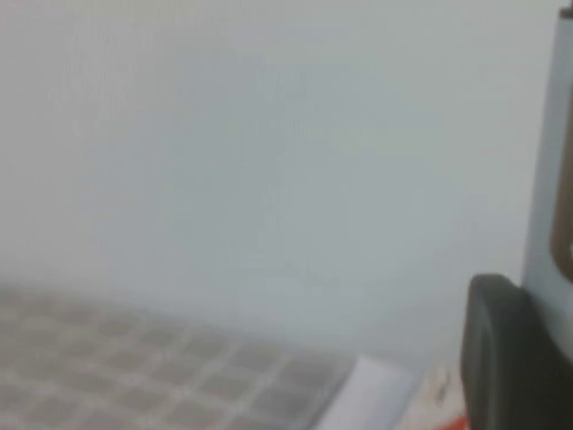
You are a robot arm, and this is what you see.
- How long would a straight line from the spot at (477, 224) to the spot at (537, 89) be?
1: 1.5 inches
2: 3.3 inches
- 2: 3.3 inches
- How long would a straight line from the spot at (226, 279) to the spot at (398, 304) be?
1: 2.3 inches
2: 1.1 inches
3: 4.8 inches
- 3: 4.8 inches
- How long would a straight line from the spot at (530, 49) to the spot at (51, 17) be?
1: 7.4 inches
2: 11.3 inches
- 2: 11.3 inches
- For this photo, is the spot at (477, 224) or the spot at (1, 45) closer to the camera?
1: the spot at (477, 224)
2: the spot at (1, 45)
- 1: the spot at (477, 224)
